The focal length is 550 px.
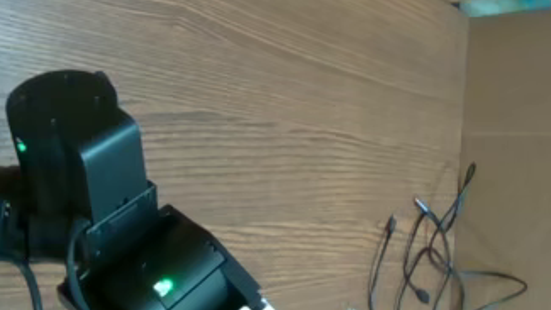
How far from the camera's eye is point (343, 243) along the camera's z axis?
77.5 centimetres

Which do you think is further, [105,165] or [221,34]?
[221,34]

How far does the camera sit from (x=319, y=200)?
73.1 cm

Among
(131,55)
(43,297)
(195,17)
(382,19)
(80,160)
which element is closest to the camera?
(80,160)

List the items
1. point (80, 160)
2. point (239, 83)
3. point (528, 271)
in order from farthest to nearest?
point (528, 271), point (239, 83), point (80, 160)

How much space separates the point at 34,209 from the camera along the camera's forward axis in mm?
303

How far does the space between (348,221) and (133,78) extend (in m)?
0.390

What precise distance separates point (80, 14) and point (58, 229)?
246mm

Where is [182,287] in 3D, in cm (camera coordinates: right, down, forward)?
(-5.0, 6.9, 28.6)

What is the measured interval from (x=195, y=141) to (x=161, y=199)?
7.3 centimetres

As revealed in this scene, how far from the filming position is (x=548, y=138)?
3.083 feet

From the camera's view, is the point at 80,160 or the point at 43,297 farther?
the point at 43,297

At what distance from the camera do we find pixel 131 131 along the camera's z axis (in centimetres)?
27.3

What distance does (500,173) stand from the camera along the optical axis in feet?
3.234

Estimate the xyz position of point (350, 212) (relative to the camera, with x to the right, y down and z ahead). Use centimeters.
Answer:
(10.2, 8.1, 78.3)

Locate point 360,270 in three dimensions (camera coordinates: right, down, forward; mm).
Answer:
(120, 166, 805)

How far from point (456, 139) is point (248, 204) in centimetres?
53.1

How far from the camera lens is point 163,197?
547 millimetres

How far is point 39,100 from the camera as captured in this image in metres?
0.270

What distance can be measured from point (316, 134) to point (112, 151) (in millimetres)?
478

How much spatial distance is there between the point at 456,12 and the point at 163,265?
868mm

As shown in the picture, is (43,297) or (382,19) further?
(382,19)

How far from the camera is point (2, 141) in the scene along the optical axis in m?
0.428
